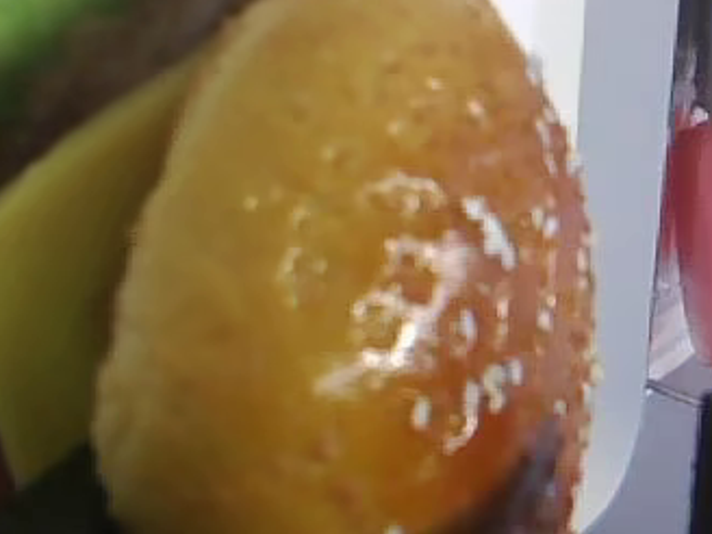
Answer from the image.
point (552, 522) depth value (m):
0.116
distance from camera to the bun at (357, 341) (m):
0.089
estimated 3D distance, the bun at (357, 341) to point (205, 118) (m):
0.025
